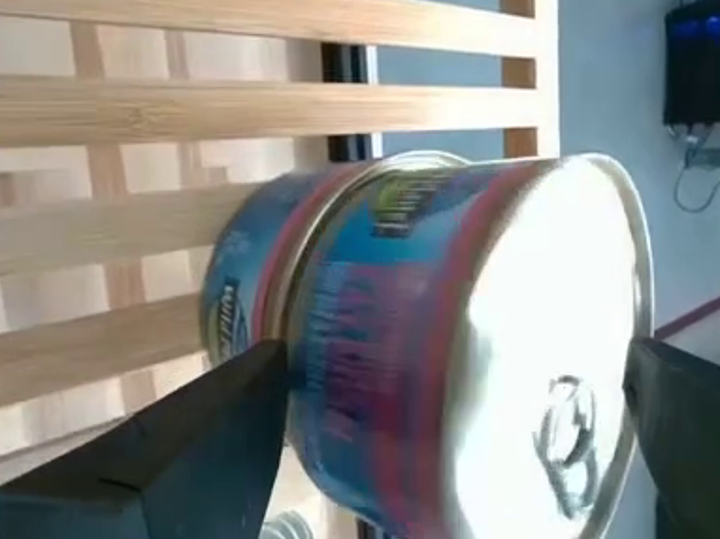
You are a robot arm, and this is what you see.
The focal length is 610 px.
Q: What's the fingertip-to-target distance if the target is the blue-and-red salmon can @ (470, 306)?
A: 1.6 cm
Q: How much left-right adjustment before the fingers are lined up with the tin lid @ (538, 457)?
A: 1.3 cm to the right
